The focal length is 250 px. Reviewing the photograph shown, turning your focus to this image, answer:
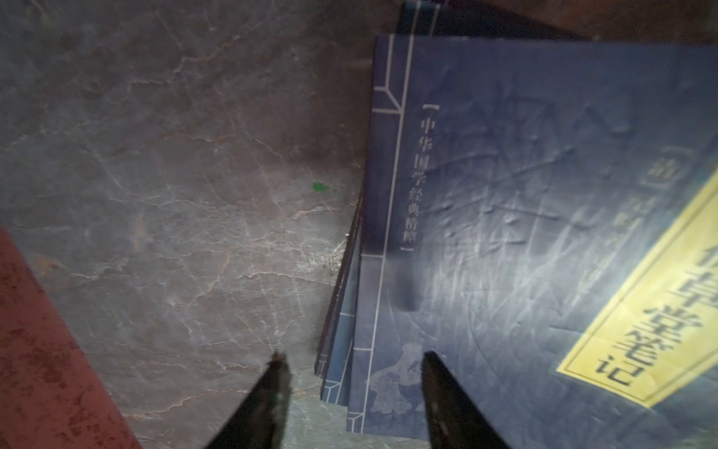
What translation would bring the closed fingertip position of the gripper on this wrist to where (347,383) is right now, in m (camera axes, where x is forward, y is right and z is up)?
(0.042, -0.005, -0.031)

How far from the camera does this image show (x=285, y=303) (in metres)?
0.154

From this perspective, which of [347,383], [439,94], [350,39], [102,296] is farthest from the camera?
[102,296]

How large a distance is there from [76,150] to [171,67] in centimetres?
6.9

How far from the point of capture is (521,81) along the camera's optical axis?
0.224 ft

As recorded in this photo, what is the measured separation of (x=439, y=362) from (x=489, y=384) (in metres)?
0.046

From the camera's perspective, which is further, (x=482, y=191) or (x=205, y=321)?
(x=205, y=321)

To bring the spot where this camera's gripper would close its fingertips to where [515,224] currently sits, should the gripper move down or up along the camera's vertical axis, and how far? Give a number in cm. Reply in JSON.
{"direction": "up", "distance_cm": 5.0}

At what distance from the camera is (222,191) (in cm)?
12.7

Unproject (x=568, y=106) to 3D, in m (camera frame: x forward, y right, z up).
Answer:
(0.070, 0.059, 0.030)

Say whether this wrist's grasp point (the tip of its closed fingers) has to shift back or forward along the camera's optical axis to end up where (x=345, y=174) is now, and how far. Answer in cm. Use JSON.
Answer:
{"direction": "forward", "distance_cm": 2.3}

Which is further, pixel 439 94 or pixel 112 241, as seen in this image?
pixel 112 241

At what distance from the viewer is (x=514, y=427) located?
0.400 feet

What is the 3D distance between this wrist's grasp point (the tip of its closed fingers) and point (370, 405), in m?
0.038

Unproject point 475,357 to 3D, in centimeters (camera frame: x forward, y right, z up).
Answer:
(10.7, 5.1, -5.4)

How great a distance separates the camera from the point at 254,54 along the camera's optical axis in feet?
0.333

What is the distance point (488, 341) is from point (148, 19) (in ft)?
0.598

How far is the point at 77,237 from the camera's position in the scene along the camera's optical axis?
14.7 cm

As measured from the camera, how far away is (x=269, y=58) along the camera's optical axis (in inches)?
4.01

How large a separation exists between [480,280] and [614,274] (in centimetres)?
3.9

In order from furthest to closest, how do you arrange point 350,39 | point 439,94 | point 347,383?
point 347,383 > point 350,39 > point 439,94

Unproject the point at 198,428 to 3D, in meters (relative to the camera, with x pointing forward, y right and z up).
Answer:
(0.222, -0.139, -0.170)

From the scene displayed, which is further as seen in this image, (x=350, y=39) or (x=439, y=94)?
(x=350, y=39)

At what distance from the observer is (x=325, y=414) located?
0.196 meters

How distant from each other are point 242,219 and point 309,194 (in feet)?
0.131

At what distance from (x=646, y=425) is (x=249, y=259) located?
7.56 inches

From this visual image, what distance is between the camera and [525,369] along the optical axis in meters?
0.106
